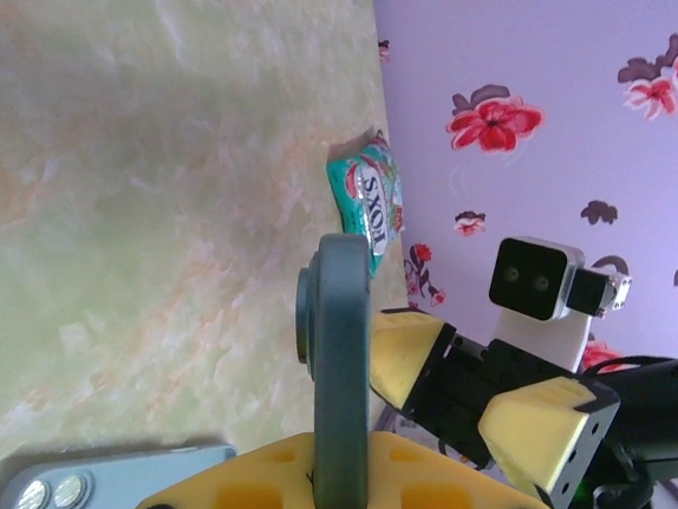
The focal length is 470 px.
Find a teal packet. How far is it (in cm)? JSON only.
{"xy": [363, 171], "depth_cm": 47.5}
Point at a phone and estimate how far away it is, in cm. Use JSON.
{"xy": [58, 508], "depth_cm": 20.8}
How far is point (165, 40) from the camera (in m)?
0.270
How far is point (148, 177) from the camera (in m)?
0.257
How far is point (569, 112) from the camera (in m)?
0.571
